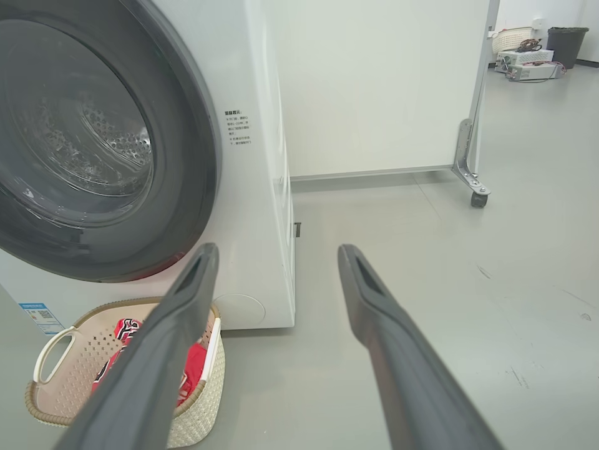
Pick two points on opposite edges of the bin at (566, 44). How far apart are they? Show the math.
Real size ≈ 21.8 cm
Opposite edges: (548, 37), (579, 49)
Size in the image = √((579 − 548)² + (49 − 37)²) = 33 px
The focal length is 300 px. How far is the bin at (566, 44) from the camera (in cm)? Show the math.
Depth = focal length × real size / size in the image = 300 × 21.8 / 33 = 198.2 cm
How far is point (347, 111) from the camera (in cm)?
89.7
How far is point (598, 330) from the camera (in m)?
0.519
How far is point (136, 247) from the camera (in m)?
0.462
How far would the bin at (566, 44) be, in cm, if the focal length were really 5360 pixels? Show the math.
Depth = focal length × real size / size in the image = 5360 × 21.8 / 33 = 3540.8 cm
